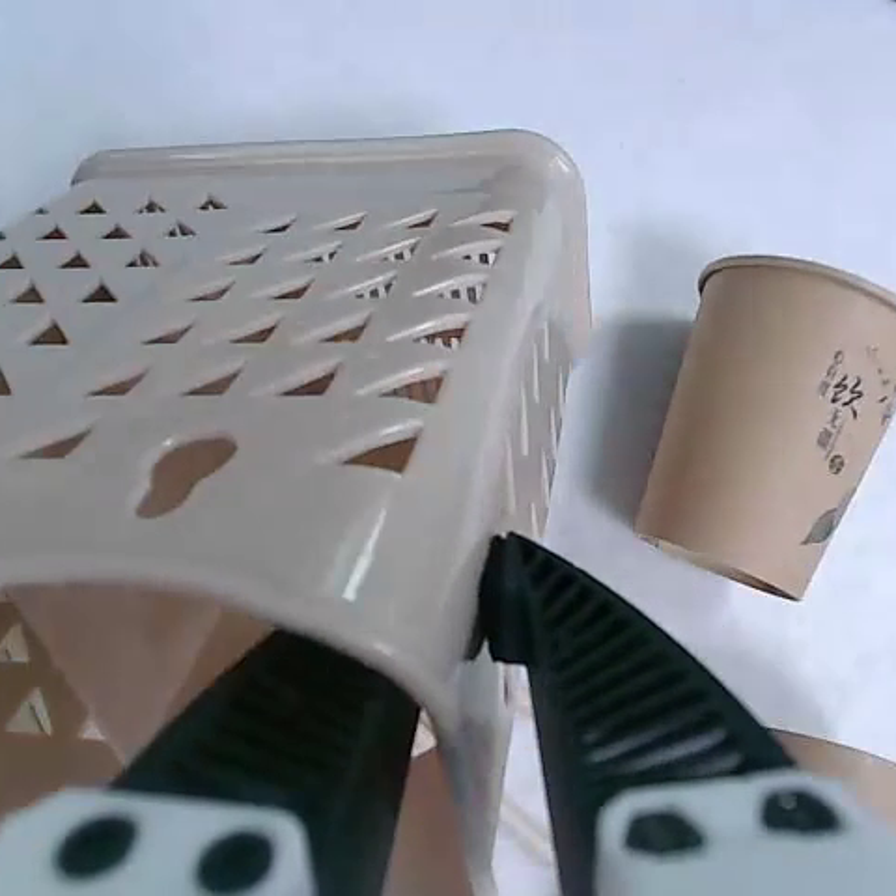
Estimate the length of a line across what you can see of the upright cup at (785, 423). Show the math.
Real size ≈ 6.0 cm
Edge pixels: (680, 374), (869, 463)
Apparent size = √((869 - 680)² + (463 - 374)²) = 209 px
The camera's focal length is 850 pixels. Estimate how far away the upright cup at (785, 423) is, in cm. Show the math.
Distance = focal length · real size / apparent size = 850 · 6.0 / 209 = 24.4 cm
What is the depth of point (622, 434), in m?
0.29
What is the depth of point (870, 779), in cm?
22.0
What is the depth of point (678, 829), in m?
0.07
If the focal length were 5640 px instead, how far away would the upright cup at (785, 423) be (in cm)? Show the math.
Distance = focal length · real size / apparent size = 5640 · 6.0 / 209 = 161.9 cm
